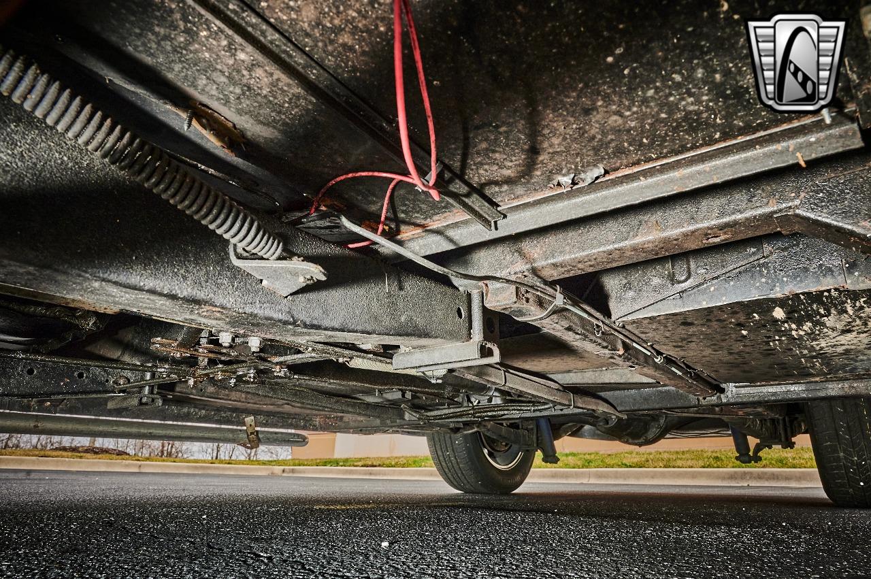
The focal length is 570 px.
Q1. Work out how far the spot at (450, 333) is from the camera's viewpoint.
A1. 150 centimetres

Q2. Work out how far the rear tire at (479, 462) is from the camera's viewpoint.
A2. 343 centimetres

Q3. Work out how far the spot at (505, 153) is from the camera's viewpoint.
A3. 110 centimetres

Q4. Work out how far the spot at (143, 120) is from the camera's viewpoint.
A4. 99 centimetres

